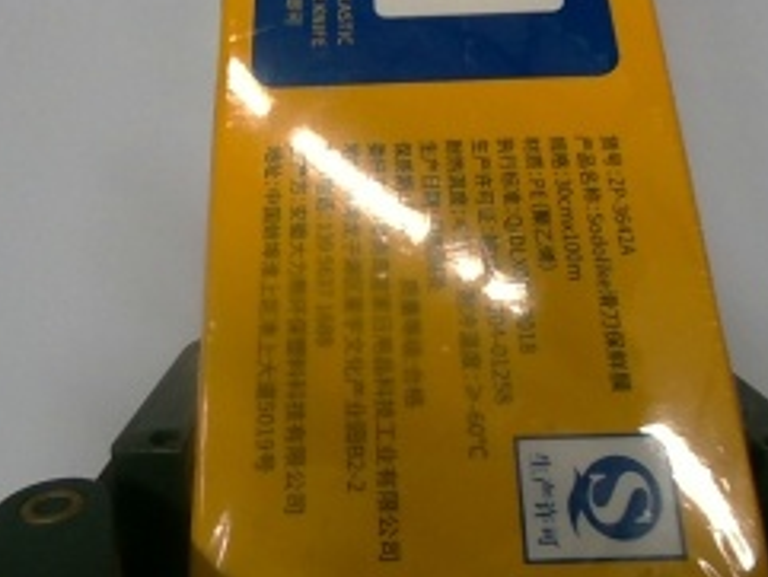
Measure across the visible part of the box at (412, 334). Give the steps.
Actual size: about 5.4 cm
Opposite edges: (205, 334), (721, 334)
Size in pixels = 721 - 205 = 516 px
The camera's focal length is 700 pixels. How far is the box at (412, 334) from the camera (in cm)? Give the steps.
Depth = focal length * actual size / size in pixels = 700 * 5.4 / 516 = 7.3 cm
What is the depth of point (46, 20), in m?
0.157
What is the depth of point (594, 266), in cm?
7.5
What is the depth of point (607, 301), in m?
0.073
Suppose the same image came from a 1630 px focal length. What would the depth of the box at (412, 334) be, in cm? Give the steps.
Depth = focal length * actual size / size in pixels = 1630 * 5.4 / 516 = 17.1 cm
